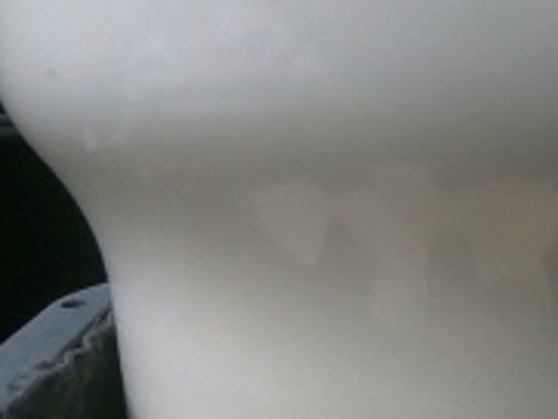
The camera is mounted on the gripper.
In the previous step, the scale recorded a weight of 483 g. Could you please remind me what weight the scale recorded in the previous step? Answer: The scale recorded a weight of 483 g.
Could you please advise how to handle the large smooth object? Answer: Grip it gently, in case it's fragile.
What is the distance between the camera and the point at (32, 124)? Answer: 2.6 inches
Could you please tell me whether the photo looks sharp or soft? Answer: The photo looks rather soft and blurry, with little fine detail.
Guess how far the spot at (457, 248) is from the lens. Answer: 2.0 inches
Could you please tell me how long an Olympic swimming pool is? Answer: An Olympic swimming pool is 50 metres long.
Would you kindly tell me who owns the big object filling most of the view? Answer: Sorry, the photo can't show that.
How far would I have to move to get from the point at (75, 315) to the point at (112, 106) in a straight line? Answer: 1.5 inches
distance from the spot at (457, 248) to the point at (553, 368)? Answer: 0.5 inches
